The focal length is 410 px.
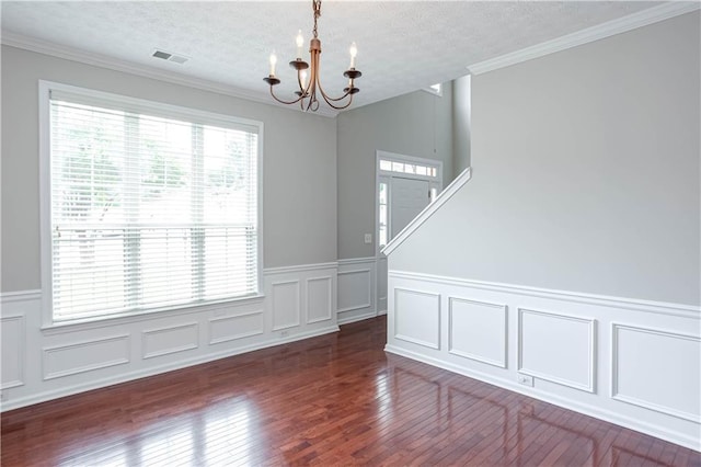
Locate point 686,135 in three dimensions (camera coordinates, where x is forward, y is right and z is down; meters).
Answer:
(2.65, 2.17, -0.63)

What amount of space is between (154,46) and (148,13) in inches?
22.0

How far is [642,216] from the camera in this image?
284 cm

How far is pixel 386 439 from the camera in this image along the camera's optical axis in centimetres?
272

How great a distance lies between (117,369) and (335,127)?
363 centimetres

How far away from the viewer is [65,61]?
3369 millimetres

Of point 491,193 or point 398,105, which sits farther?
point 398,105

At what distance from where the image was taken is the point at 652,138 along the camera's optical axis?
2.79 metres

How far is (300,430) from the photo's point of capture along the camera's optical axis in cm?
284

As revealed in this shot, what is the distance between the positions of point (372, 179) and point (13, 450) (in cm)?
482

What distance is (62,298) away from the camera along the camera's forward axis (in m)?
3.40

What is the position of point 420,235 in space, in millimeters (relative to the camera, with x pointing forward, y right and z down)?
(4211, 714, 17)

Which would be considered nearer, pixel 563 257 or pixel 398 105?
pixel 563 257

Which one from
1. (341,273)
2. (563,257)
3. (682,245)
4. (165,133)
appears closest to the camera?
(682,245)

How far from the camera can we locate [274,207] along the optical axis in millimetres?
4746

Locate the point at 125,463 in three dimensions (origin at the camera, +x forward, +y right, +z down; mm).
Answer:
(2453, -1346, 1373)

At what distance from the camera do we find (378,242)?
20.5ft

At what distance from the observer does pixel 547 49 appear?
327 cm

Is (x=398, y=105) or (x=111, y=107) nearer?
(x=111, y=107)

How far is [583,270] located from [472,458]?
1623mm

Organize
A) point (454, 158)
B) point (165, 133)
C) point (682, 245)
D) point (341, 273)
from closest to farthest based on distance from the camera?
point (682, 245) < point (165, 133) < point (341, 273) < point (454, 158)

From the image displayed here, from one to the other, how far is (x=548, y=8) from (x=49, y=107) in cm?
380
